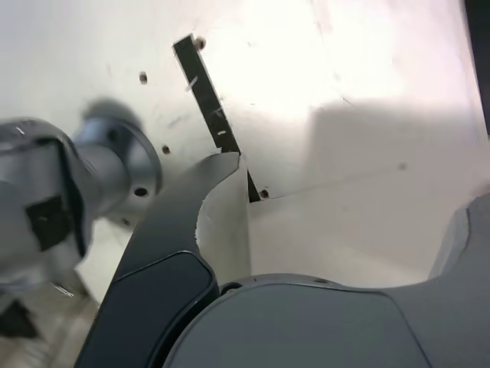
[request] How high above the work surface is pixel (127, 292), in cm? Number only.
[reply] 19.5
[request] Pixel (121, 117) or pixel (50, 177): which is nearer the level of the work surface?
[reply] pixel (121, 117)
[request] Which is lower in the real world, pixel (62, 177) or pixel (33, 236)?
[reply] pixel (62, 177)
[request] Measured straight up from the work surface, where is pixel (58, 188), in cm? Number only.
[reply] 9.2
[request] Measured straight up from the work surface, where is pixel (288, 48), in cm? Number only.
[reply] 0.0
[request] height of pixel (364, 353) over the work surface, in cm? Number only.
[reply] 19.6
